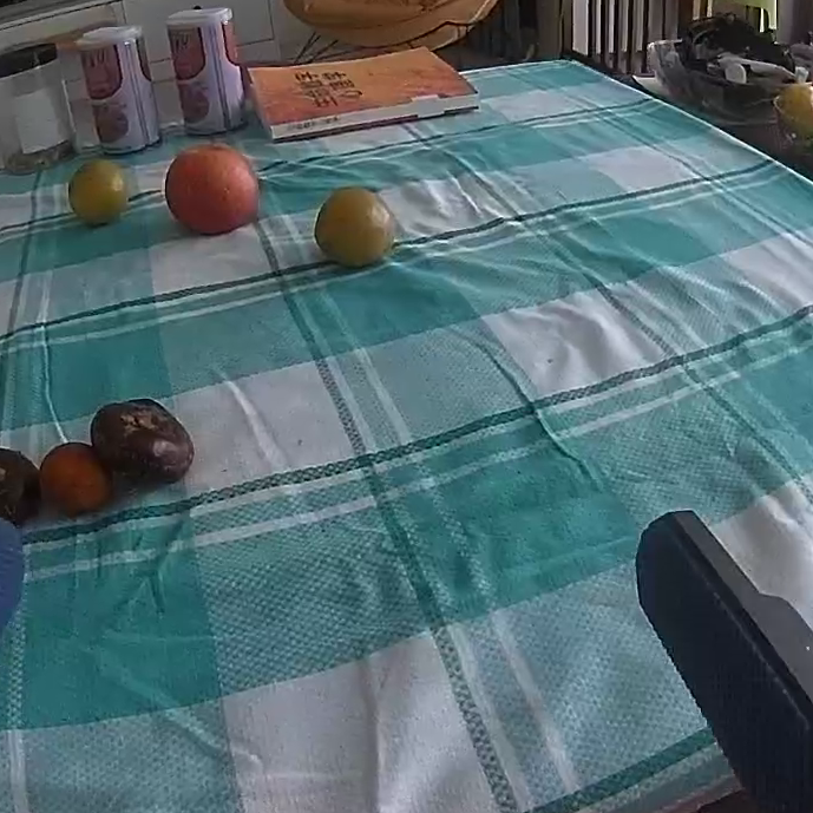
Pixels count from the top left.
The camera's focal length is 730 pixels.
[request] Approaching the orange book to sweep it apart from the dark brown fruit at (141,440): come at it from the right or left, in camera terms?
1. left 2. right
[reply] 1.
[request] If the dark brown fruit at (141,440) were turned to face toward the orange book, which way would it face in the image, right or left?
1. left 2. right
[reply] 2.
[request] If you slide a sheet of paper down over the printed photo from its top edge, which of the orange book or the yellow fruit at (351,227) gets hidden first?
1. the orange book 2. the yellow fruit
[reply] 1.
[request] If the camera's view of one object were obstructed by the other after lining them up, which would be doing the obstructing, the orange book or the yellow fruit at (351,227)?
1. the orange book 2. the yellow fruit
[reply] 2.
